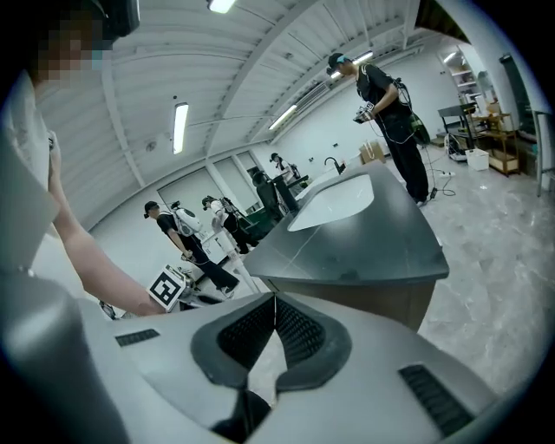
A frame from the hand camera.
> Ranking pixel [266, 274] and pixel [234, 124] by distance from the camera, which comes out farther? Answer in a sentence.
I'd go with pixel [234, 124].
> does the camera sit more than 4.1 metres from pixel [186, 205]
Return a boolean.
false
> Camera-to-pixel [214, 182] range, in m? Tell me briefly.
3.40 metres, roughly.
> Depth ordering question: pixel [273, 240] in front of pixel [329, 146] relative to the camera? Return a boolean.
true
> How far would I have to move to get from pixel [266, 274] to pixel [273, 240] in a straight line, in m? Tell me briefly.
Around 0.17 metres, point to point.
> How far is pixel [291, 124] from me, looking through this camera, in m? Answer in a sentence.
It's about 3.81 metres away.
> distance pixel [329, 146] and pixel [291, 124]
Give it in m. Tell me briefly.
Looks like 1.48 metres.
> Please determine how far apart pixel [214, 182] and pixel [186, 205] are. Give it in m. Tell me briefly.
Estimated: 1.00 metres.
